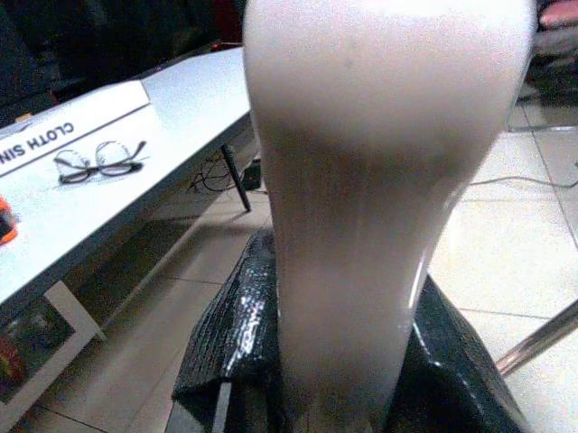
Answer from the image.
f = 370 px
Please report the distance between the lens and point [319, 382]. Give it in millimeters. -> I'd estimate 59 mm.
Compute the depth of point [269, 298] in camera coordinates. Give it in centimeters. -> Roughly 6.1 cm from the viewpoint.
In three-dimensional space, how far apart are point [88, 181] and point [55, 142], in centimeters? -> roughly 28.1 cm
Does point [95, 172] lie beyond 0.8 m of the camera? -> No
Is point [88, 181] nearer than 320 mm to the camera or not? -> No
